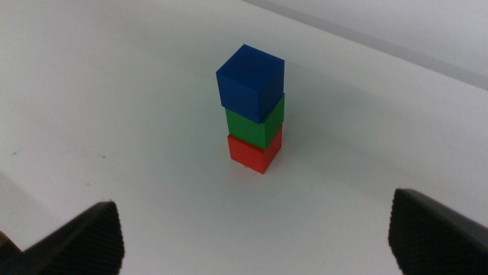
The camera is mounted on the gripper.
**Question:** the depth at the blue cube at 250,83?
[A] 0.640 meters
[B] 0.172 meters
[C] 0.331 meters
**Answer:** [C] 0.331 meters

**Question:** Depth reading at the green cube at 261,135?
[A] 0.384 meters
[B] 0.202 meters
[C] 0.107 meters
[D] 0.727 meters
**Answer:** [A] 0.384 meters

